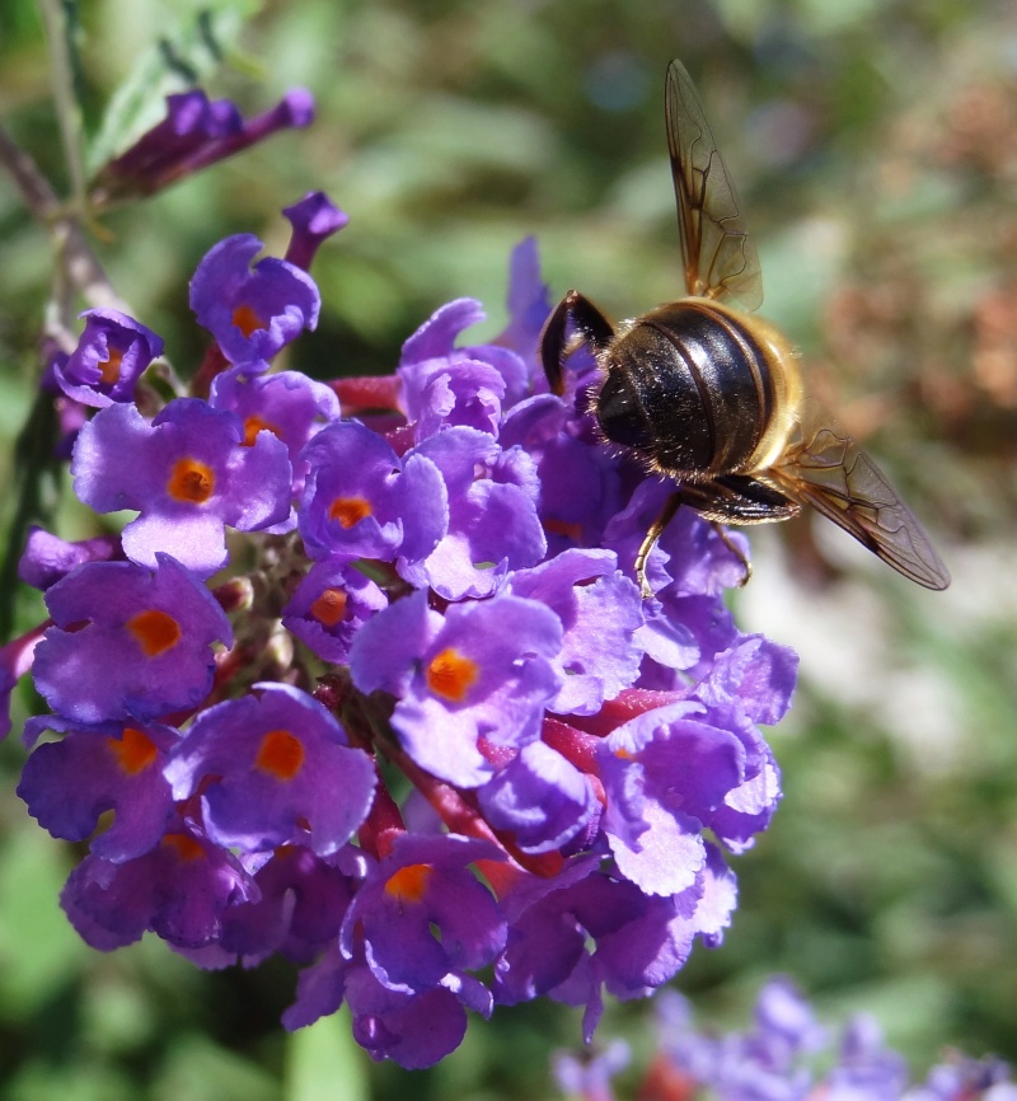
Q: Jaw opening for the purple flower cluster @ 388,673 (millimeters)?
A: Around 34 millimeters across.
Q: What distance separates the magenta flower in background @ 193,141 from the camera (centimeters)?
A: About 10 centimeters from the camera.
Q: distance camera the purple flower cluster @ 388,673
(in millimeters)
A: The depth is 72 millimeters.
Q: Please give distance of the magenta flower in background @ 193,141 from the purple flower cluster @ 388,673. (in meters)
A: About 0.04 meters.
